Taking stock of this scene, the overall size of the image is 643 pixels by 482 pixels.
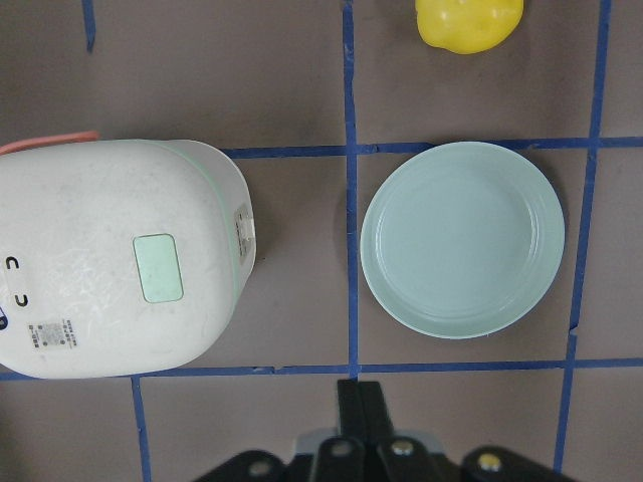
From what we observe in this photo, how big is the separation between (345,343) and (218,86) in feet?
0.98

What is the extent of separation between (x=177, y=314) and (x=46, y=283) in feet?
0.28

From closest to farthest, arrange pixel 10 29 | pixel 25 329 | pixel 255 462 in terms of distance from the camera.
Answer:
pixel 255 462
pixel 25 329
pixel 10 29

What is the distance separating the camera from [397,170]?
0.45m

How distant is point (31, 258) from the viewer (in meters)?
0.30

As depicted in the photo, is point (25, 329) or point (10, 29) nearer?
point (25, 329)

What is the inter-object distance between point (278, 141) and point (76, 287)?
237 millimetres

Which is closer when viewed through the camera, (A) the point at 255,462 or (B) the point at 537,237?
(A) the point at 255,462

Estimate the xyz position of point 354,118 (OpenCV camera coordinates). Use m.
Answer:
(0.026, -0.118, 0.459)

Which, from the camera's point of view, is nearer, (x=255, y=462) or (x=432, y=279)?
(x=255, y=462)

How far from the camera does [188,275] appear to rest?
305 mm

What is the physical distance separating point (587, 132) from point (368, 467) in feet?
1.49

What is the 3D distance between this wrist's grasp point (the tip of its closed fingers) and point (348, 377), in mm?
378

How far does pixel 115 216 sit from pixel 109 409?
344 millimetres

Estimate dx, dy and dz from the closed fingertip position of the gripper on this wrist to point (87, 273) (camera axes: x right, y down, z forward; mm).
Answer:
(-166, -37, 141)

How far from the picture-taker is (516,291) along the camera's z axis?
48.9 centimetres

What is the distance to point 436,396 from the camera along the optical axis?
52.9 centimetres

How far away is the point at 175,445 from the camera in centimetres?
54.8

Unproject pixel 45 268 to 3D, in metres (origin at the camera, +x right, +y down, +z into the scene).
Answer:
(-0.183, 0.020, 0.300)

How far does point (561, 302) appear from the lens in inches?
19.74

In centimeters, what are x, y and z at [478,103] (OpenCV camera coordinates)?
(14.8, -13.1, 45.5)

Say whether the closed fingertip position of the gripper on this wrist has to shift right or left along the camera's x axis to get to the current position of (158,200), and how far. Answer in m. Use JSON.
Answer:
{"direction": "left", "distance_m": 0.118}

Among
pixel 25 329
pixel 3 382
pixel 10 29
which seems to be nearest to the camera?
pixel 25 329

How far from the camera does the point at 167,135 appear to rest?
464 millimetres

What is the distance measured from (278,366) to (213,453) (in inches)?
5.53

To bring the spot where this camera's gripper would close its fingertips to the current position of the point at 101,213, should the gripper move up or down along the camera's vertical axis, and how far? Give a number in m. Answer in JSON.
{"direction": "up", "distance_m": 0.076}

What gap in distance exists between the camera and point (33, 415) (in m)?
0.54
